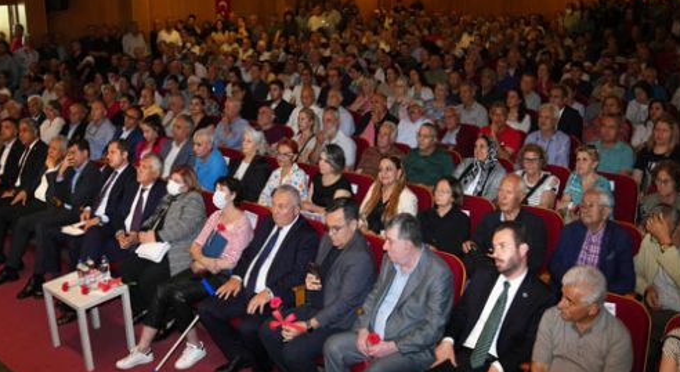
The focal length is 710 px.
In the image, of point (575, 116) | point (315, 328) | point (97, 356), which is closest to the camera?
point (315, 328)

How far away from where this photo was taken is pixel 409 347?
136 inches

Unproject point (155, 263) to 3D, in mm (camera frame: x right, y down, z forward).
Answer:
(-1273, 534, 4833)

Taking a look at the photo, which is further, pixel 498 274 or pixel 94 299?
pixel 94 299

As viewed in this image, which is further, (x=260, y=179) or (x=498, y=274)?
(x=260, y=179)

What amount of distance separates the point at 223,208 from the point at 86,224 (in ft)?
4.58

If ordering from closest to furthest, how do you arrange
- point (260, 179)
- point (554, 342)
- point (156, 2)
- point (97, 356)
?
point (554, 342), point (97, 356), point (260, 179), point (156, 2)

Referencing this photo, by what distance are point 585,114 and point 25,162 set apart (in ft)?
19.2

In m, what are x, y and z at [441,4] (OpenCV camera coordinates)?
(3.38, -6.04, 24.18)

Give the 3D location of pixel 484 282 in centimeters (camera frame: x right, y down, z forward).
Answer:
(70, 47, 351)

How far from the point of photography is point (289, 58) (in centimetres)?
1171

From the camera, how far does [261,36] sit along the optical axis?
640 inches

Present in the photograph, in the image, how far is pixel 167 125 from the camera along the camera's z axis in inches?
335

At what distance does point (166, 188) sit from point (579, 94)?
6085mm

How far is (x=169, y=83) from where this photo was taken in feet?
31.5

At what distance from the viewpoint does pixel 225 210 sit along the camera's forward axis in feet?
15.2

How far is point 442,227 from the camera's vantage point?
4.64 m

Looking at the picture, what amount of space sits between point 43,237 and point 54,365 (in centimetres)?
143

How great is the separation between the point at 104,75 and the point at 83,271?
971 centimetres

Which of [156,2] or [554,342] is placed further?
[156,2]

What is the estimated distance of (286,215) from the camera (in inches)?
167

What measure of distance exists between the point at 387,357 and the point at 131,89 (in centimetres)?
824

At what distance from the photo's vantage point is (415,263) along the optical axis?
3.63 m
